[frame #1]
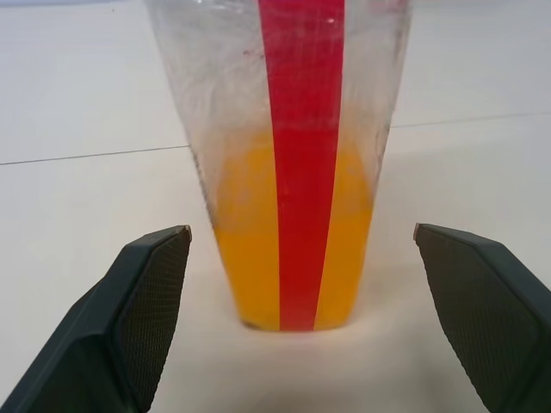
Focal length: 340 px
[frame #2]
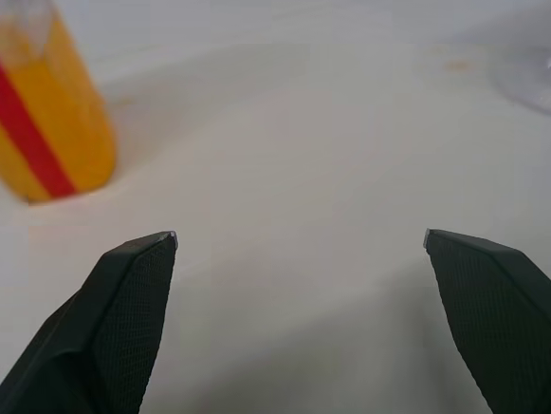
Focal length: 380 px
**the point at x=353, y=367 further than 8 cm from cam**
Yes.

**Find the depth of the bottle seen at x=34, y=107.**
About 12.9 cm.

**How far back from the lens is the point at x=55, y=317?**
About 6.3 cm.

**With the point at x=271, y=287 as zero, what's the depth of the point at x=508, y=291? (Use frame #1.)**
About -3.9 cm.

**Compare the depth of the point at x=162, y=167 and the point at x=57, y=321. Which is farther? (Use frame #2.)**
The point at x=162, y=167.

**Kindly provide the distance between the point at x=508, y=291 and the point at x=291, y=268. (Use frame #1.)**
About 5.2 cm.

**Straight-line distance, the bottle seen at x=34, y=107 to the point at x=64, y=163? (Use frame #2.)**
About 2.6 cm.

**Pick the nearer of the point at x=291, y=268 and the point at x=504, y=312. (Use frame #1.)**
The point at x=504, y=312.

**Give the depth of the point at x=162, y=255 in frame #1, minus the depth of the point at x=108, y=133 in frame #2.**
-9.0 cm.

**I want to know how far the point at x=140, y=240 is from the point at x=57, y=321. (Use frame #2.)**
About 3.2 cm.

